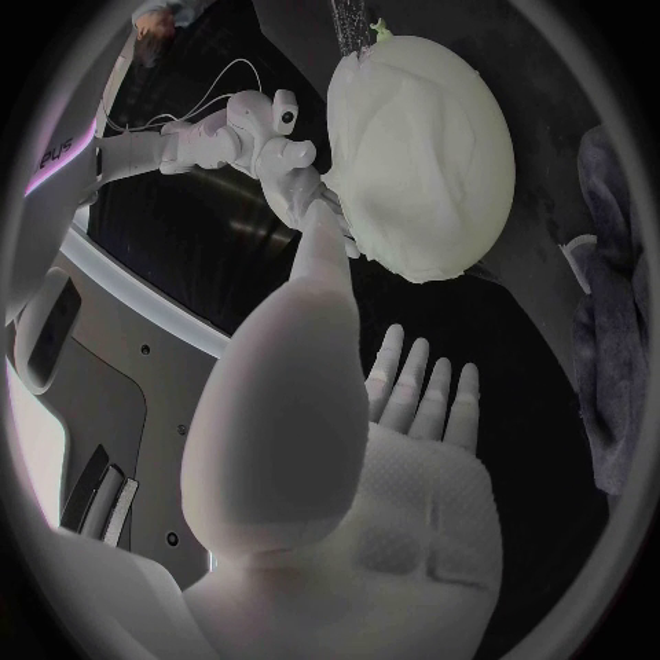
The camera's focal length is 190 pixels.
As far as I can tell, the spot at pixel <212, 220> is 96.7 centimeters from the camera.
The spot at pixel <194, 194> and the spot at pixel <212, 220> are 18.2 centimeters apart.
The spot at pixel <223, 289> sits 131.0 centimeters from the camera.
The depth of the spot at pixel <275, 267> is 130.1 centimeters.
